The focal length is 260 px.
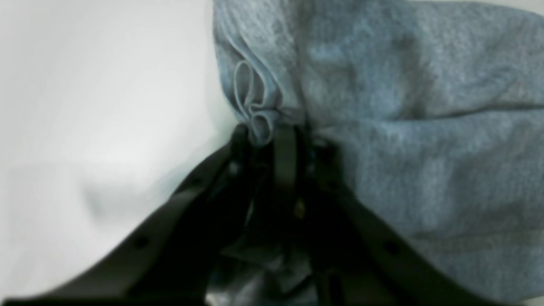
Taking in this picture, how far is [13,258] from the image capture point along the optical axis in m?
0.124

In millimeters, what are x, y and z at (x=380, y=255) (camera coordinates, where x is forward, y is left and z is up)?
(60, -25, -24)

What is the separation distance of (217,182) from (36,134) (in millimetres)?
92

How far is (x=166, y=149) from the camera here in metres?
0.125

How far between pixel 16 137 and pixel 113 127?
40 mm

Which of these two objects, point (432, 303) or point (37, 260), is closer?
point (432, 303)

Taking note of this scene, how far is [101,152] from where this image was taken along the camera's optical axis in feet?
0.397

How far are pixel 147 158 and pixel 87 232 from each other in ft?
0.157

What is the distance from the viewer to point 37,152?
11.7cm

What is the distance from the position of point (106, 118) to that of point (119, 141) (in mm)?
11

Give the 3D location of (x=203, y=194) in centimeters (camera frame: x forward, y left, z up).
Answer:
(8.1, 2.1, -1.3)

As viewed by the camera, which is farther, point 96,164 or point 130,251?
point 96,164

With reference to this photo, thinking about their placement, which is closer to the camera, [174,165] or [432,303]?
[432,303]

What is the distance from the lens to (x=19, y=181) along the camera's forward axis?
11.8 cm

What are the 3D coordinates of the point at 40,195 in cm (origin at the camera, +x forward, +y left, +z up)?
(12.1, 10.7, -2.0)

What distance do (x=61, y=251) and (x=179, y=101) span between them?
0.094m

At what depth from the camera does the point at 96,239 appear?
0.423 ft

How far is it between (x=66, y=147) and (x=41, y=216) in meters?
0.037

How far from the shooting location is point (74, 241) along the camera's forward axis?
12.7 centimetres

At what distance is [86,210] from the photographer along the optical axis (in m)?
0.126

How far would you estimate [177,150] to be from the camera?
12.6cm
